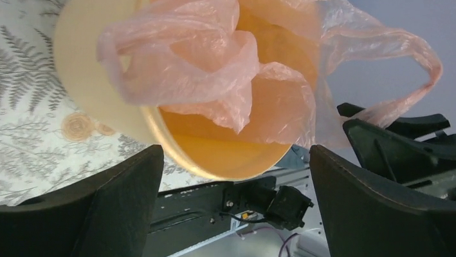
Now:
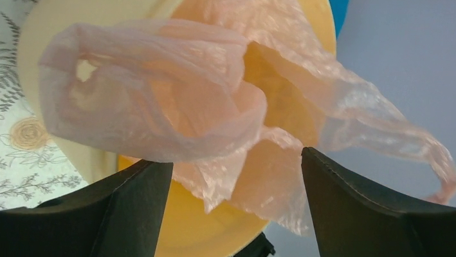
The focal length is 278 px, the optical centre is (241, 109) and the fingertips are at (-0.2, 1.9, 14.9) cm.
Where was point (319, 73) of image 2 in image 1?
out of view
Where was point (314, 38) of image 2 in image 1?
out of view
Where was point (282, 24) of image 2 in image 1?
out of view
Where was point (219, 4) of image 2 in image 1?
out of view
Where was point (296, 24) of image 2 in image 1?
out of view
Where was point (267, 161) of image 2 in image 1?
[276, 98]
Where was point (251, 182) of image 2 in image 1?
[266, 119]
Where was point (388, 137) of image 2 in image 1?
[371, 43]
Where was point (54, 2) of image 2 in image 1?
[72, 12]
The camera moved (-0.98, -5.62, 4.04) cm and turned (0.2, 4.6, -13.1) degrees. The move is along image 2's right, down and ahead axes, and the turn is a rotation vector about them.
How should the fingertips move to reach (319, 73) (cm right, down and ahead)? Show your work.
Match in image 1: out of view, so can't triangulate
Depth by eye ≈ 21.1 cm
Right of the camera = (x − centre x) × depth ÷ focal length = (319 − 241) × 21.1 ÷ 278 = 5.9 cm
Down from the camera = (y − centre y) × depth ÷ focal length = (73 − 109) × 21.1 ÷ 278 = -2.7 cm
From the fingertips = (right, down, depth) − fingertips = (5.9, -2.7, 21.1) − (-0.2, 1.9, 14.9) = (6.1, -4.6, 6.2) cm
Would closing now pinch that exact spot? no
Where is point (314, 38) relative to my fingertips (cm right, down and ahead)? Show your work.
Match in image 1: out of view, so can't triangulate
Depth by eye ≈ 19.7 cm
Right of the camera = (x − centre x) × depth ÷ focal length = (314 − 241) × 19.7 ÷ 278 = 5.2 cm
Down from the camera = (y − centre y) × depth ÷ focal length = (38 − 109) × 19.7 ÷ 278 = -5.0 cm
From the fingertips = (right, down, depth) − fingertips = (5.2, -5.0, 19.7) − (-0.2, 1.9, 14.9) = (5.4, -6.9, 4.8) cm
Would closing now pinch that exact spot? no
